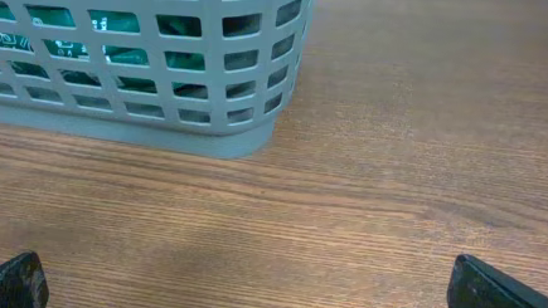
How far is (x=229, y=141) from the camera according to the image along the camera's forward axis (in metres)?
0.290

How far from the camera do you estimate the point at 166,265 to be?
247 mm

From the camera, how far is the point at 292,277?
0.246 meters

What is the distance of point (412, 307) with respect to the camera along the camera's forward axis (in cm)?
23.8

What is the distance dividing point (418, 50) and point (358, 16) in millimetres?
83

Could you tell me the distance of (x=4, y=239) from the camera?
252 millimetres

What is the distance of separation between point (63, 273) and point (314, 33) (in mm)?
318

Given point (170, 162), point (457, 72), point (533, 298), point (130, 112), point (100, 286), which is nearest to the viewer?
point (533, 298)

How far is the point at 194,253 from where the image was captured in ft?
0.830

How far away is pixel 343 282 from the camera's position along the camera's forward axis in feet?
0.803

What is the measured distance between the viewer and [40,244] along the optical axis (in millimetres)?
251

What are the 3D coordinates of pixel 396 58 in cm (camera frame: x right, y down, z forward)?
(11.8, -9.3, 39.8)

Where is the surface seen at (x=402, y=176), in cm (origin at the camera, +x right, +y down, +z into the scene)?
(9.1, 1.6, 30.0)

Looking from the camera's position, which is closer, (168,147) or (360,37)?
(168,147)

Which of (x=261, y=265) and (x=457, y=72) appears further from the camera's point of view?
(x=457, y=72)

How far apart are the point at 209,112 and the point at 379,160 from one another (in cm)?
13.4

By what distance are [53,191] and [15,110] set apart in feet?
0.268

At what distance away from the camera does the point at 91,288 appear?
23.5 centimetres

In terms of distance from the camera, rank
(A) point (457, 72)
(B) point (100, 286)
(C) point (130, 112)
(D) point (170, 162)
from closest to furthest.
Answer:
(B) point (100, 286)
(C) point (130, 112)
(D) point (170, 162)
(A) point (457, 72)

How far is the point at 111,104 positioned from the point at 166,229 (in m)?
0.091

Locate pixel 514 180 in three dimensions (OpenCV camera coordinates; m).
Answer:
(0.170, 0.018, 0.301)

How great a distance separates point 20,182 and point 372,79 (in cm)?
29.8

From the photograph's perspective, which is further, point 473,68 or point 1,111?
point 473,68
